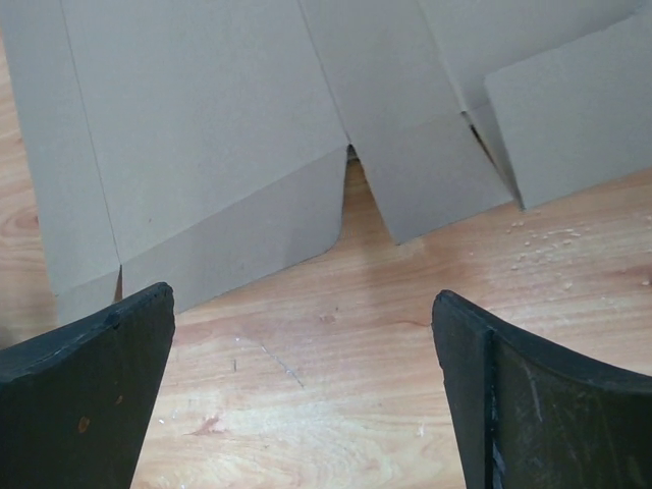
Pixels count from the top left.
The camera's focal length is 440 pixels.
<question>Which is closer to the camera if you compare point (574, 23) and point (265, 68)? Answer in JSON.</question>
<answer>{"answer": "point (574, 23)"}</answer>
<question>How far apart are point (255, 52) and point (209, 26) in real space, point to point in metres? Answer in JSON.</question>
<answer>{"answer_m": 0.04}</answer>
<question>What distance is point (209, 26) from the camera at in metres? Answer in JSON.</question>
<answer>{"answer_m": 0.29}</answer>
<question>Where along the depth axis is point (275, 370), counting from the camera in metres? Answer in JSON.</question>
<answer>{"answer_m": 0.28}</answer>
